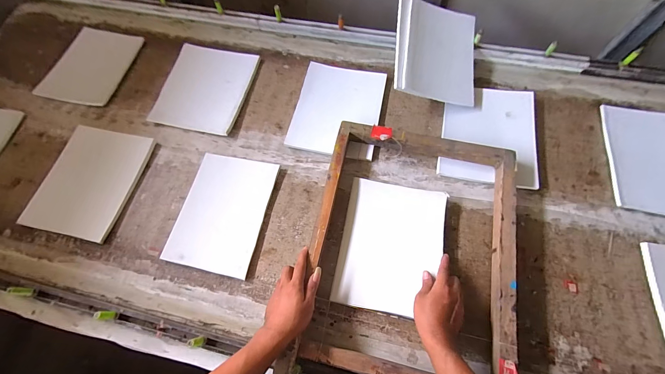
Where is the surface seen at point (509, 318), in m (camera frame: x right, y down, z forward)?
(0.314, 0.234, 0.510)

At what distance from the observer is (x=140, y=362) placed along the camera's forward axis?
128.5 centimetres

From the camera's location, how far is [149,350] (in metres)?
0.556

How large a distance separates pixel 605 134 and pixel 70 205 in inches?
49.92

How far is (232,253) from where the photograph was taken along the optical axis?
24.31 inches

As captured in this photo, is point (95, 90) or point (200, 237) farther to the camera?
point (95, 90)

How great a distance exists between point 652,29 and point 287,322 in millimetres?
1346

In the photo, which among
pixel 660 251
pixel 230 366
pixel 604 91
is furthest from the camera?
pixel 604 91

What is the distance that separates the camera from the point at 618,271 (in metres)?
0.571

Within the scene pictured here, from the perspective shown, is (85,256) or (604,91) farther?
(604,91)

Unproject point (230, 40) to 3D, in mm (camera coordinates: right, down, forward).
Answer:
(-298, -431, 842)

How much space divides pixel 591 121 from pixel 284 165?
0.755m

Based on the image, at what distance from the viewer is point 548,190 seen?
2.112ft

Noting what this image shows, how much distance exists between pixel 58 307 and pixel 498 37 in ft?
5.001

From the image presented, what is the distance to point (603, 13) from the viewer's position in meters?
0.921

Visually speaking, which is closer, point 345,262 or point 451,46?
point 345,262

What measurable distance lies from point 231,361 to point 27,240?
0.590 meters

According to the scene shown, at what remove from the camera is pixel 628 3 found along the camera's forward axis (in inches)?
34.44

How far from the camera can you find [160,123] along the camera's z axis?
2.454 ft

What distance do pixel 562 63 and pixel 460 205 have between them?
477mm

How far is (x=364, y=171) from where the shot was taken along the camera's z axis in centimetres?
68.5

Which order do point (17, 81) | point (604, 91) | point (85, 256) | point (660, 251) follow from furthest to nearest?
point (17, 81) > point (604, 91) > point (85, 256) > point (660, 251)

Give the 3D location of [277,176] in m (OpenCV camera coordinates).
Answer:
(-0.131, -0.026, 0.689)
